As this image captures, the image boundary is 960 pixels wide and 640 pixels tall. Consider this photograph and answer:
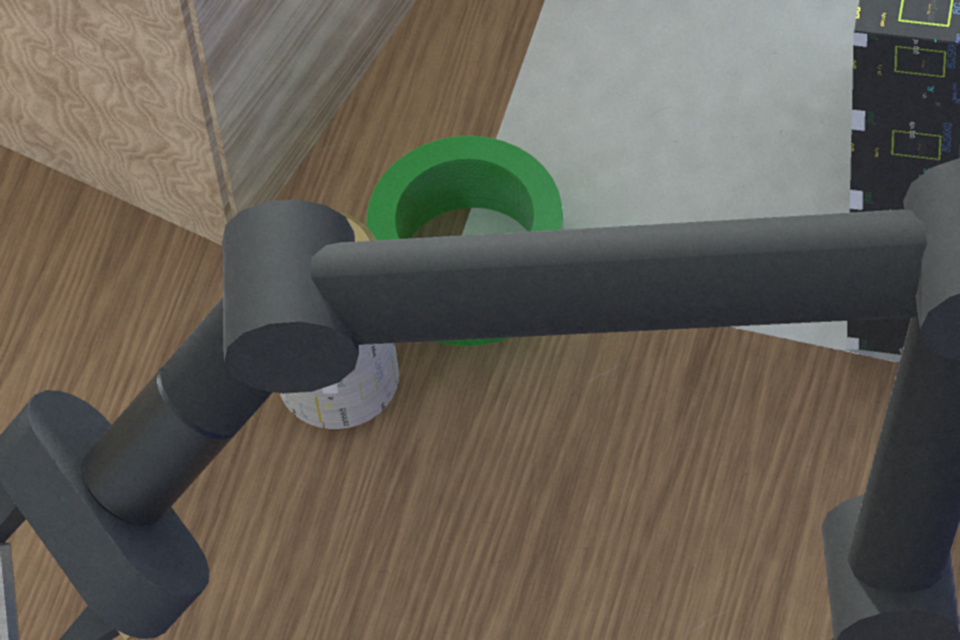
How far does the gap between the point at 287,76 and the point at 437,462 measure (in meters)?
0.230

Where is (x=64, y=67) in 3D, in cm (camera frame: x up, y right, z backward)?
(13.7, -22.5, -216.5)

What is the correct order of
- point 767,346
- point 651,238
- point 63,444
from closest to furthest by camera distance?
point 651,238 < point 63,444 < point 767,346

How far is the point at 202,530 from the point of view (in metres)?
2.137

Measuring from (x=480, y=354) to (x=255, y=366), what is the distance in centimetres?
40.3

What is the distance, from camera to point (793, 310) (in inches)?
67.31

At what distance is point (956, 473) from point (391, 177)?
0.493 m

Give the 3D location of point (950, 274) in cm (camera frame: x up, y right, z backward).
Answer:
(1.9, 19.5, -166.3)

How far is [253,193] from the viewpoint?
221.8cm

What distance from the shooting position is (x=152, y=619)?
1853 mm

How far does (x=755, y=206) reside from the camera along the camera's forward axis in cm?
222.5

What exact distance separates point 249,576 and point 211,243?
215mm

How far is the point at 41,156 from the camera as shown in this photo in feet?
7.436

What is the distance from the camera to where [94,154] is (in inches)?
87.76

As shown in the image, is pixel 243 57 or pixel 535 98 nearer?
pixel 243 57

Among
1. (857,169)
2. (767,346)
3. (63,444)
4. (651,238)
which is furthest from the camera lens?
(767,346)

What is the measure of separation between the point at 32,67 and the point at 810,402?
0.461m

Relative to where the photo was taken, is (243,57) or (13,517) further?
(243,57)

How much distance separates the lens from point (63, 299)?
2222 mm

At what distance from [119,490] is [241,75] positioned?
0.362m

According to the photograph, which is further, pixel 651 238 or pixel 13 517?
pixel 13 517

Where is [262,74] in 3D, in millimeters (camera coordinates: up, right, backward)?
(133, -117, -2163)

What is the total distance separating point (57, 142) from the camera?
88.25 inches
